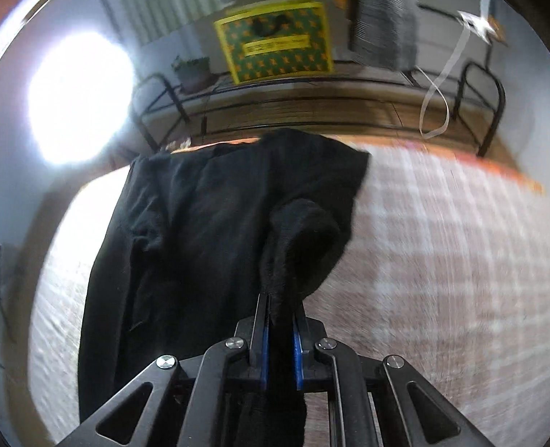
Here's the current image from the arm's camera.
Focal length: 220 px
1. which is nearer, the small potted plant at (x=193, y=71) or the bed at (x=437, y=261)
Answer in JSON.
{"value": "bed"}
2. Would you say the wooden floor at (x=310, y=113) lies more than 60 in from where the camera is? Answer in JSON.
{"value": false}
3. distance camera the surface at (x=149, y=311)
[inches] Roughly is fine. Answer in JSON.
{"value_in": 7}
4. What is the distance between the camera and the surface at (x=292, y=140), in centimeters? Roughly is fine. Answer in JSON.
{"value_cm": 26}
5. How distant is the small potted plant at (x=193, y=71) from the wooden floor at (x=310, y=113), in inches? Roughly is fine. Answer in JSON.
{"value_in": 20}
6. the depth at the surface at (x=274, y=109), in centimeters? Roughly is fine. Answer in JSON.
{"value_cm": 90}
